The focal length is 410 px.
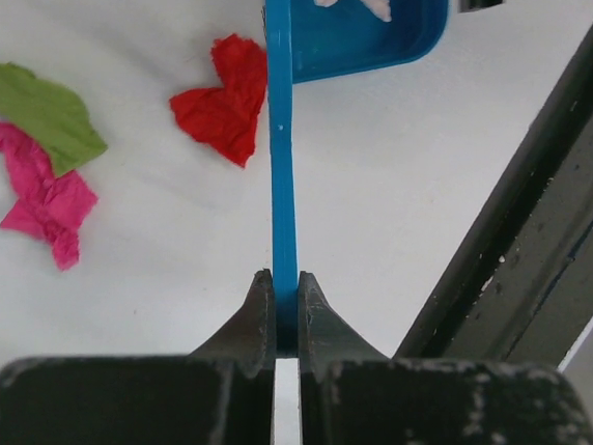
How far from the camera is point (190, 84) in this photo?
277 millimetres

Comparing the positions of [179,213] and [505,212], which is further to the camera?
[505,212]

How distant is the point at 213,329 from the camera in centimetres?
32.5

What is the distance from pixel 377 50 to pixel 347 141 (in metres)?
0.066

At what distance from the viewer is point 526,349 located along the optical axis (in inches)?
14.82

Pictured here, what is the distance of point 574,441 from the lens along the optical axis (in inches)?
1.22

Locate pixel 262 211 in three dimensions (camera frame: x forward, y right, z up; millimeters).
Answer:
(308, -26, 9)

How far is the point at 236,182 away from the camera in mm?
299

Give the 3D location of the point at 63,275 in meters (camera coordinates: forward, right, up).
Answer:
(0.294, -0.171, -0.039)

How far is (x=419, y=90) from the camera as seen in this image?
305mm

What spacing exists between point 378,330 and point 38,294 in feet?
0.887

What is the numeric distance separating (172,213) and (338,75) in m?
0.154

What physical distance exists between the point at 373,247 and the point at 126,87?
8.56 inches

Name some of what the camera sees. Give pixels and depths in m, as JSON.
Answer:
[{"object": "magenta-pink scrap", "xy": [44, 194], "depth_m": 0.272}, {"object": "thin blue sweeper blade", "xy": [279, 128], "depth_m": 0.129}, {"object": "green scrap", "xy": [37, 106], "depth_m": 0.245}, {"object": "blue dustpan", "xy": [374, 34], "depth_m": 0.282}, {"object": "red scrap", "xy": [226, 108], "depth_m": 0.279}]

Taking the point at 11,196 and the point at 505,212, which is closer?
the point at 11,196

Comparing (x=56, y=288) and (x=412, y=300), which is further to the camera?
(x=412, y=300)

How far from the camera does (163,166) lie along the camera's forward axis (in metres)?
0.287

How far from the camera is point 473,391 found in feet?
0.109
